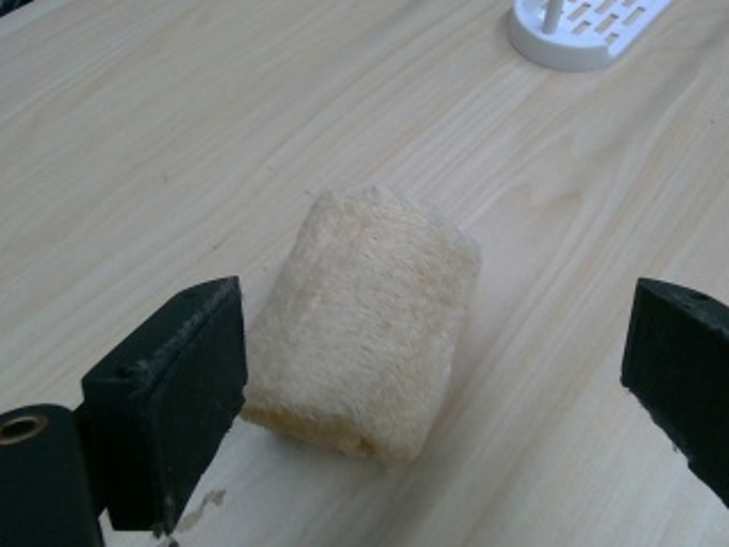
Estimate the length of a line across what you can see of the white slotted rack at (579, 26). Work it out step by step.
True span ~ 7.4 cm
Opposite edges: (509, 35), (639, 35)
Span in pixels = 639 - 509 = 130 px
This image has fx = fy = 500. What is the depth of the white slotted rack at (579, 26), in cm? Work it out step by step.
Depth = focal length * true span / span in pixels = 500 * 7.4 / 130 = 28.5 cm
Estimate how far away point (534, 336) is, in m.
0.194
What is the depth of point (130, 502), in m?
0.065
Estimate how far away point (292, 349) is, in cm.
13.1
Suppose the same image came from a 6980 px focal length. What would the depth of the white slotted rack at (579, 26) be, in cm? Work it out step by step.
Depth = focal length * true span / span in pixels = 6980 * 7.4 / 130 = 397.3 cm
